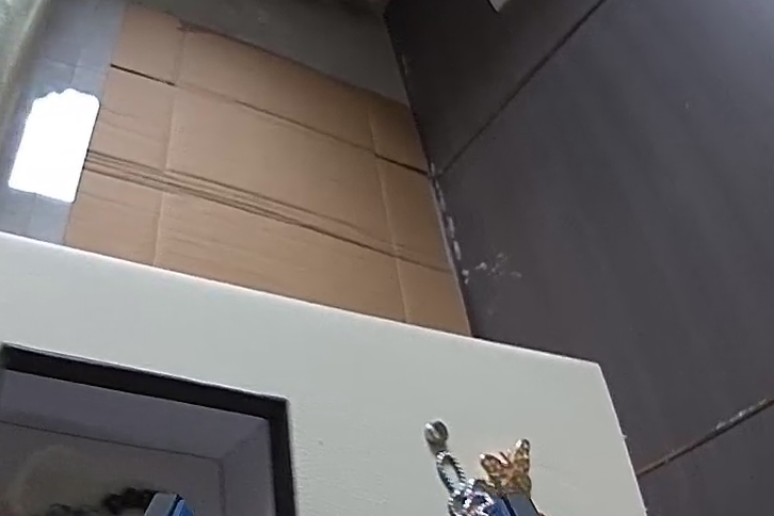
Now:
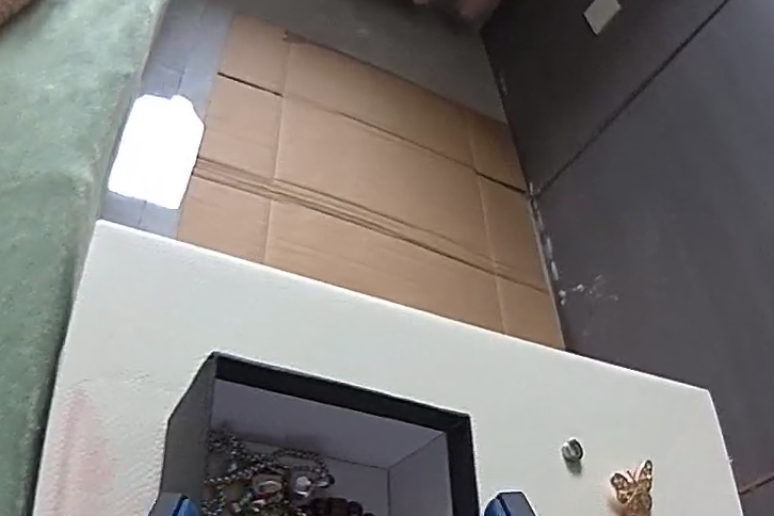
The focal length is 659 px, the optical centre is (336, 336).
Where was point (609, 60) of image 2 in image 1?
[508, 37]
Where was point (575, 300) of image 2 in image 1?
[478, 279]
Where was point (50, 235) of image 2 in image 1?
out of view
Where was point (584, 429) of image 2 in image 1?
[450, 409]
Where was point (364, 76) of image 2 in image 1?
[260, 62]
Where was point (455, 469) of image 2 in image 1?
[276, 457]
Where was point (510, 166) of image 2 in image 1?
[411, 148]
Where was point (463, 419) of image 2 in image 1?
[281, 404]
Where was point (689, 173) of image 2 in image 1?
[590, 146]
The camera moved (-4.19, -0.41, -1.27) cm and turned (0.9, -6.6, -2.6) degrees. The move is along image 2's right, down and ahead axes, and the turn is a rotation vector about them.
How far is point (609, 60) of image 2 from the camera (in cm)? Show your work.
Same point in image 1: (508, 37)
Lens distortion: too large to triangulate
Depth by eye ≈ 116.0 cm
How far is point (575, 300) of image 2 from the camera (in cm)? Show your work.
Same point in image 1: (478, 279)
Lens distortion: too large to triangulate
Depth by eye ≈ 113.0 cm
